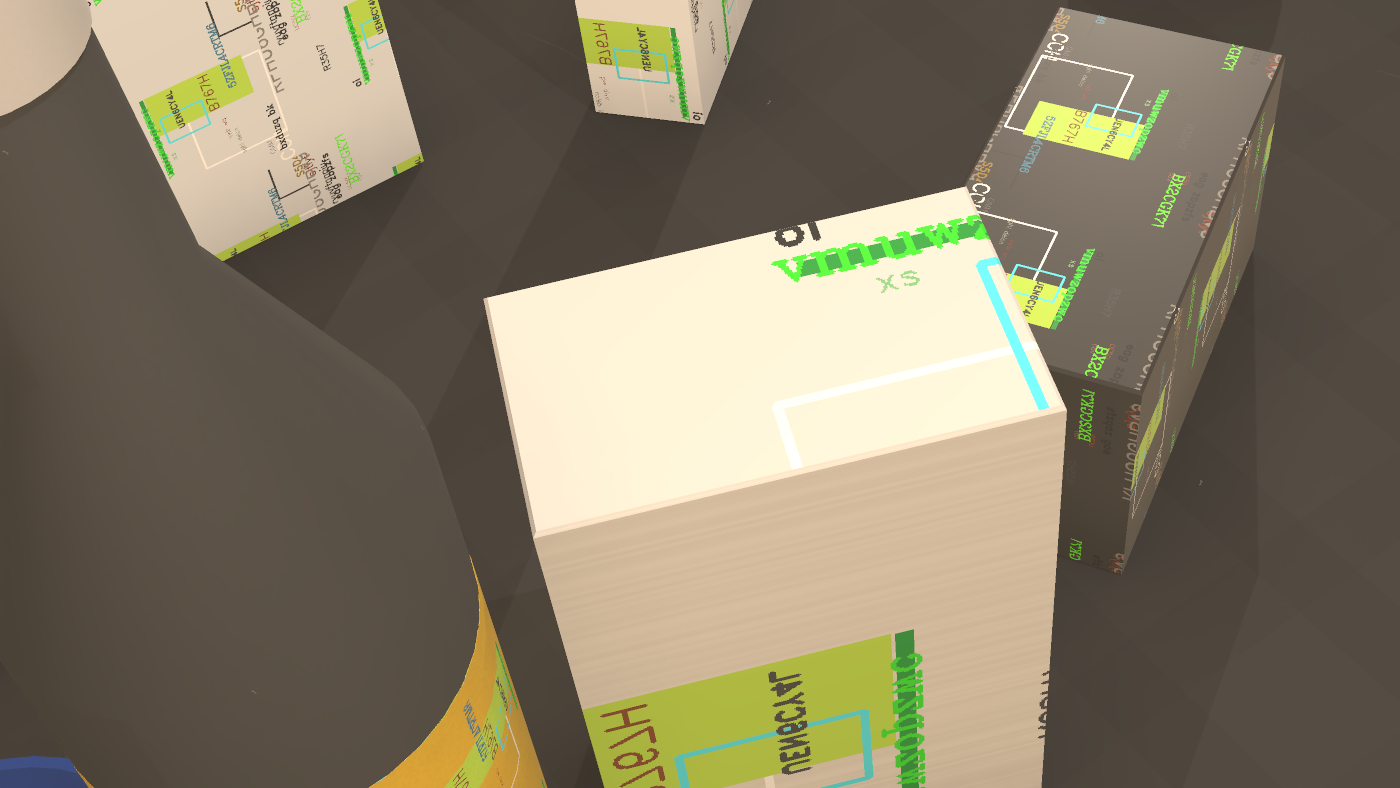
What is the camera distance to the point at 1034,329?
47.1 cm

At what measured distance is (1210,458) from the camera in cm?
53.4

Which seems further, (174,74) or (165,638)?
(174,74)

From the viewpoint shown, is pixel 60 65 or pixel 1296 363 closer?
pixel 60 65

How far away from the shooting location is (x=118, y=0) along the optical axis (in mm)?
539

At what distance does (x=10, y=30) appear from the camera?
22.8 cm

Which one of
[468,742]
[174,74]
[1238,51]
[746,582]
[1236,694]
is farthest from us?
[174,74]

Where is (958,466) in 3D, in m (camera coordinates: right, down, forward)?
(0.046, 0.013, 0.355)

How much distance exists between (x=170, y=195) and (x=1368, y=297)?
396mm

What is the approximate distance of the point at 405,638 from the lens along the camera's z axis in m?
0.311

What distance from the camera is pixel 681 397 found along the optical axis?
0.359 m

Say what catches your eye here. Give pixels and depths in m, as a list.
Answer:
- box [1126, 240]: 0.486 m

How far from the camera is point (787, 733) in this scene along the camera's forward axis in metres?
0.412

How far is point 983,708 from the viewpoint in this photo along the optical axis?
42.2 cm

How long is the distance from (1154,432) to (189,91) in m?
0.289

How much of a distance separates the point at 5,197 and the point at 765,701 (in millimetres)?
205

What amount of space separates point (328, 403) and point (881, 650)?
14.4 centimetres

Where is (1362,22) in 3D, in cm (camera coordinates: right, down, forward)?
(21.3, -11.9, 63.6)
